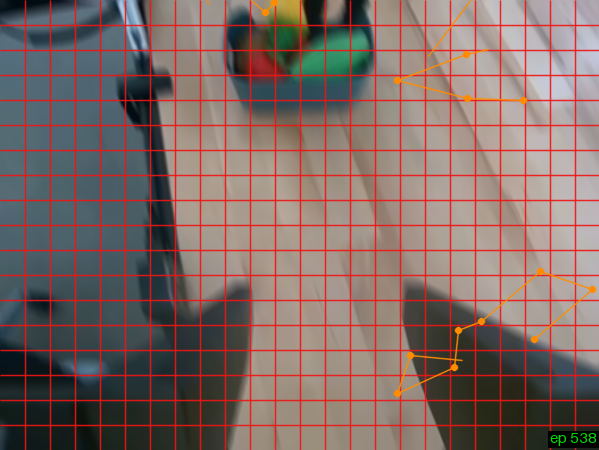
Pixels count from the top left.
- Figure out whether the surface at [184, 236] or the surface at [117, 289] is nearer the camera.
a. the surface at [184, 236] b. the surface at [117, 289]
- a.
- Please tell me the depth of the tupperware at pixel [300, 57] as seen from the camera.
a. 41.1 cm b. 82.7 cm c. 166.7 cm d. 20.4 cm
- a.
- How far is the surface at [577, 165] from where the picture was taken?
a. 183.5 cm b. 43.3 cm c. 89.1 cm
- b.
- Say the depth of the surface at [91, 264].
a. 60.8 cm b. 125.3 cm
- b.
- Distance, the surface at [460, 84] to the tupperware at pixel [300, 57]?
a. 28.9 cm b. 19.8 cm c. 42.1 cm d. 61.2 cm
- b.
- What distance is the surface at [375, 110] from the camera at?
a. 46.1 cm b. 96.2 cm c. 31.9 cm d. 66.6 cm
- a.
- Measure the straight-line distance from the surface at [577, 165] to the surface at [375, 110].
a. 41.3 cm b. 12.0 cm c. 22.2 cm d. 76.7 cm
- c.
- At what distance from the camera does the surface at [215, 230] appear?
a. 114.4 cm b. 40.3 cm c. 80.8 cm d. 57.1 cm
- b.
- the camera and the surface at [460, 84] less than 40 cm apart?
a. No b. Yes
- a.
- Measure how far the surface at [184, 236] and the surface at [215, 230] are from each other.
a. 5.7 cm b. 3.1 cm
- b.
